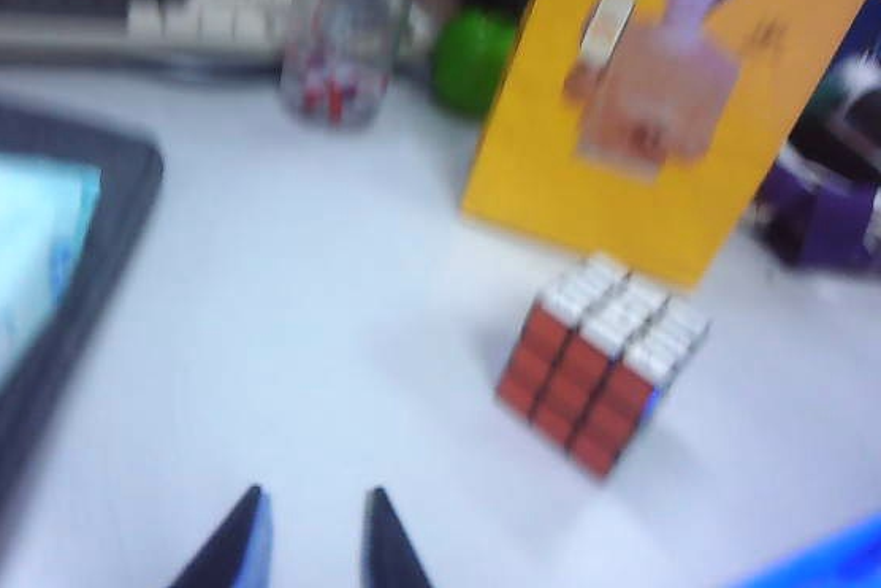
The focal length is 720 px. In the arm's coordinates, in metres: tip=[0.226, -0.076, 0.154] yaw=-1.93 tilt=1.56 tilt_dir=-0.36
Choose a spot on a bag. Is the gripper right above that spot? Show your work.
Bag: at (675, 65)
Spot straight below the gripper: below the picture
Error right in the picture: about 0.161 m
Error up in the picture: about 0.300 m
Picture right, in the arm's axes = (cos(yaw), sin(yaw)) = (cos(-1.93), sin(-1.93)) = (-0.352, -0.936)
Picture up, in the arm's axes = (-sin(yaw), cos(yaw)) = (0.936, -0.352)
Move = error right * picture right + error up * picture up = 0.161 * (-0.352, -0.936) + 0.300 * (0.936, -0.352) = (0.224, -0.256) m
New position = tip + move = (0.226, -0.076) + (0.224, -0.256) = (0.450, -0.332) m
Distance to move = sqrt(0.224^2 + (-0.256)^2) = 0.340 m
Lined up (within 0.02 m)? 0.340 >= 0.02, so no
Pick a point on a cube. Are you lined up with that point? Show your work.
Cube: at (599, 365)
Spot straight below the gripper: below the picture
Error right in the picture: about 0.112 m
Error up in the picture: about 0.154 m
Picture right, in the arm's axes = (cos(yaw), sin(yaw)) = (cos(-1.93), sin(-1.93)) = (-0.352, -0.936)
Picture up, in the arm's axes = (-sin(yaw), cos(yaw)) = (0.936, -0.352)
Move = error right * picture right + error up * picture up = 0.112 * (-0.352, -0.936) + 0.154 * (0.936, -0.352) = (0.105, -0.159) m
New position = tip + move = (0.226, -0.076) + (0.105, -0.159) = (0.331, -0.235) m
Distance to move = sqrt(0.105^2 + (-0.159)^2) = 0.191 m
Lined up (within 0.02 m)? 0.191 >= 0.02, so no
